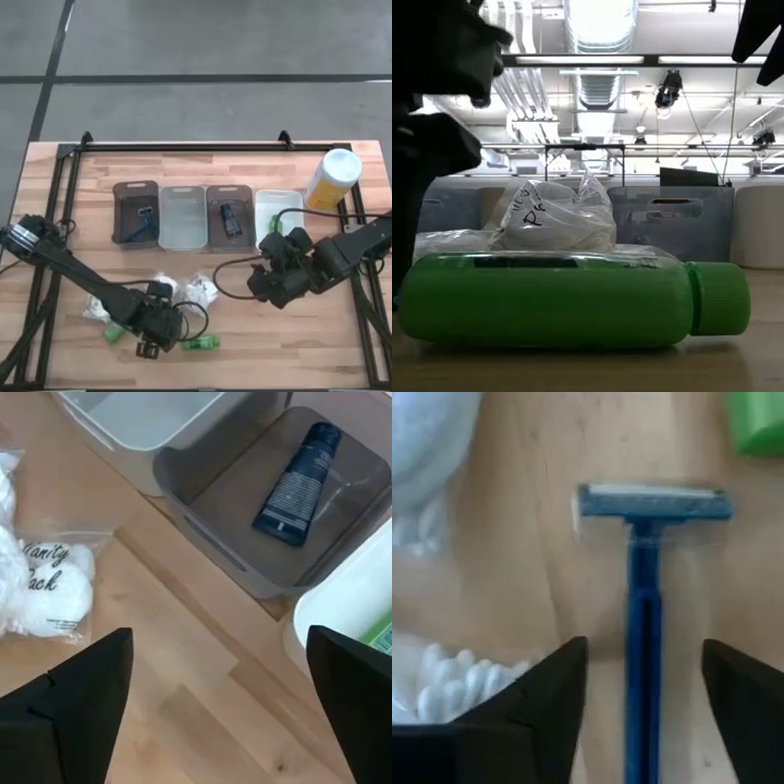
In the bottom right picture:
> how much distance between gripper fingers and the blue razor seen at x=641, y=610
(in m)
about 0.014 meters
